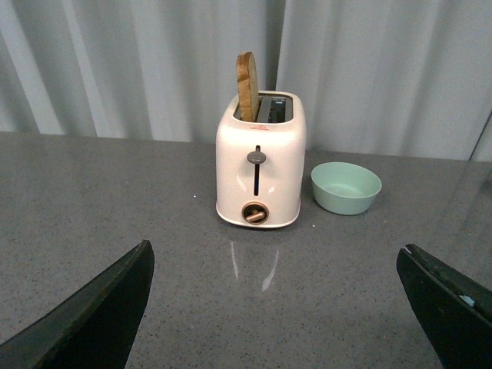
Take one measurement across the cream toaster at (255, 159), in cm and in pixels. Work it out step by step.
True span ≈ 12.1 cm
Endpoints: (216, 159), (304, 159)
Span in pixels = 304 - 216 = 88 px
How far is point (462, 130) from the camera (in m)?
0.669
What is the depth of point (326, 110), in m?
0.691
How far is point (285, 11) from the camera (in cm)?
56.7
